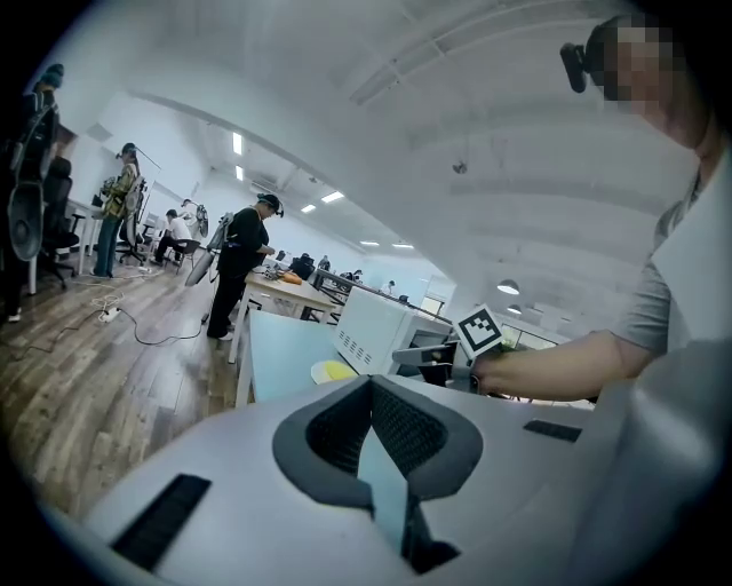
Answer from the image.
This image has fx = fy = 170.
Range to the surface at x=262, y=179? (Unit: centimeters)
484.8 centimeters.
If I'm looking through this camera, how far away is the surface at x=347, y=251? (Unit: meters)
6.648 meters.
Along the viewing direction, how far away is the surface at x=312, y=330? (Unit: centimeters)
73.4 centimeters.
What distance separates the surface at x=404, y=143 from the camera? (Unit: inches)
91.7 inches.
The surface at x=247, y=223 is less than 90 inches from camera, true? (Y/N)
Y.
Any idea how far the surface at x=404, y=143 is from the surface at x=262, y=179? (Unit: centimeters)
524.1 centimeters.
